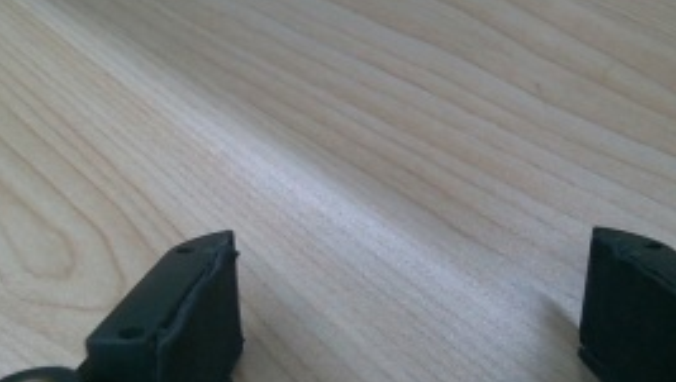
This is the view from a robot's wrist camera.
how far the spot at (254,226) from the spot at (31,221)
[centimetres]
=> 6
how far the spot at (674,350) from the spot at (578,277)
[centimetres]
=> 5
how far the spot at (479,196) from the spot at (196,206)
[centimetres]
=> 7
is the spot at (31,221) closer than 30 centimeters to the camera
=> Yes
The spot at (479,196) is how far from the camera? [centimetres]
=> 14
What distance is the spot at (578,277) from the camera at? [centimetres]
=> 12
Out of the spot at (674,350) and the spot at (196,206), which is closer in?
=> spot at (674,350)
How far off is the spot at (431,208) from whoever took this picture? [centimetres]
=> 14
